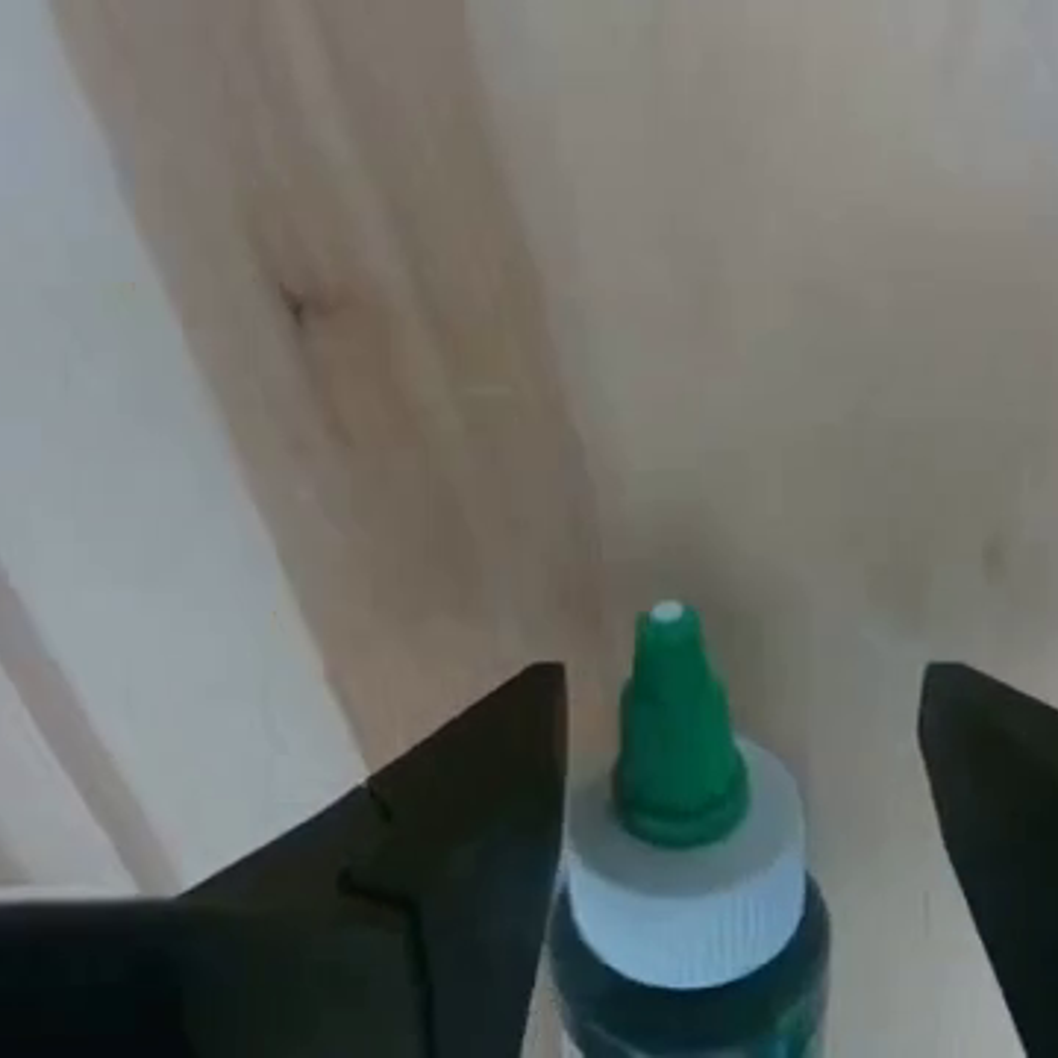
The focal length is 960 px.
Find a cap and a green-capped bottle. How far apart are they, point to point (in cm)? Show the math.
Cap: at (674, 721), depth ~ 9.7 cm
Green-capped bottle: at (683, 856), depth ~ 9.7 cm
Gap in the image plane ~ 1.4 cm
Depth gap = 9.7 - 9.7 = 0.0 cm
Straight-line distance = sqrt(gap in the image plane**2 + depth gap**2) = sqrt(1.4**2 + 0.0**2) = 1.4 cm
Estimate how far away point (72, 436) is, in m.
0.109
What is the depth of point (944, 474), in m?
0.105
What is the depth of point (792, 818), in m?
0.101
